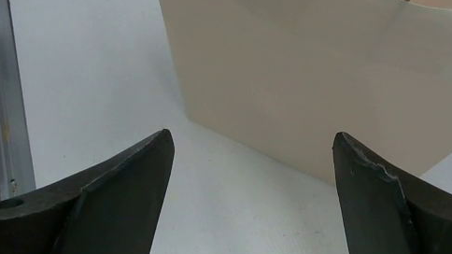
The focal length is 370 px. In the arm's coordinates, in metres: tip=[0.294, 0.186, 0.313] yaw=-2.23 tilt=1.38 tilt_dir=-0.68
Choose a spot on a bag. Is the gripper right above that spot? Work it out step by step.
Bag: at (300, 46)
Spot straight below the gripper: (240, 239)
Offset right in the picture ≈ 0.031 m
Offset up in the picture ≈ 0.086 m
Picture right, in the arm's axes = (cos(yaw), sin(yaw)) = (cos(-2.23), sin(-2.23)) = (-0.612, -0.790)
Picture up, in the arm's axes = (-sin(yaw), cos(yaw)) = (0.790, -0.612)
Move = offset right × picture right + offset up × picture up = 0.031 × (-0.612, -0.790) + 0.086 × (0.790, -0.612) = (0.049, -0.077) m
New position = tip + move = (0.294, 0.186) + (0.049, -0.077) = (0.343, 0.109) m
Distance to move = √(0.049² + (-0.077)²) = 0.091 m
Lined up (within 0.02 m)? 0.091 ≥ 0.02, so no
